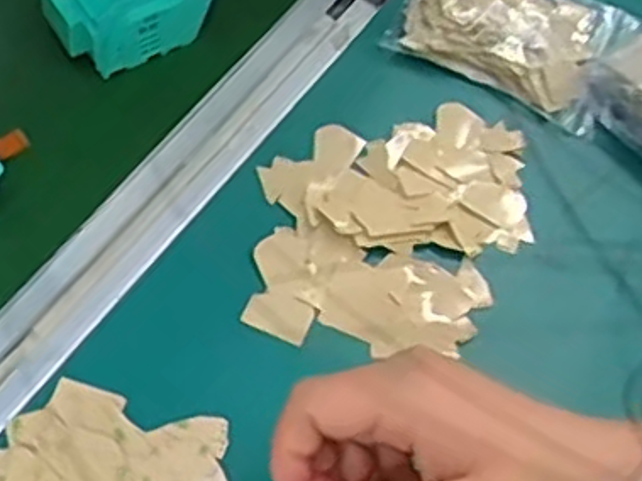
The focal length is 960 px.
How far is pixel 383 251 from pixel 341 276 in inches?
0.97

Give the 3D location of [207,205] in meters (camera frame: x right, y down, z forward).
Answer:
(-0.054, -0.017, 0.453)

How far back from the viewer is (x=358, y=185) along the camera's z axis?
18.07 inches

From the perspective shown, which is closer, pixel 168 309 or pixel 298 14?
pixel 168 309

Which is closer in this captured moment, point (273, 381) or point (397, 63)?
point (273, 381)

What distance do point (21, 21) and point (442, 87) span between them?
0.221 metres

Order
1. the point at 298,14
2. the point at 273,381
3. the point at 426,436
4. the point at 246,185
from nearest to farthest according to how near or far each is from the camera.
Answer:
the point at 426,436 < the point at 273,381 < the point at 246,185 < the point at 298,14

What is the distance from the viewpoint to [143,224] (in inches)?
17.40

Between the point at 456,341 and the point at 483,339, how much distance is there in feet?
0.043

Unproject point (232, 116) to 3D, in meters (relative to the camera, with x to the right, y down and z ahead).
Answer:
(-0.044, -0.062, 0.475)

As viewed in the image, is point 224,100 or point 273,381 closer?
point 273,381

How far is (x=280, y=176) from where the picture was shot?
0.463 meters

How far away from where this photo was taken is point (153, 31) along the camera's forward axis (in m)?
0.481

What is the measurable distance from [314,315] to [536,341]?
0.329ft

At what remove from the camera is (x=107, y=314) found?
0.425 metres

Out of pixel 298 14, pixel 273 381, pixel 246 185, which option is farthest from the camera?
pixel 298 14

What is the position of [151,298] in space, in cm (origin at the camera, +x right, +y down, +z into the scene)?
(-7.7, 2.7, 42.9)

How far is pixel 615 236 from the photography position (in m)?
0.458

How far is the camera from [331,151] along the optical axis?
46.9 centimetres

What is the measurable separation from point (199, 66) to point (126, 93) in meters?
0.042

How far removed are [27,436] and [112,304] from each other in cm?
7.0

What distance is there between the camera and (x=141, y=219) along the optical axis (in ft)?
1.456

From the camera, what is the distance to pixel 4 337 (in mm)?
418
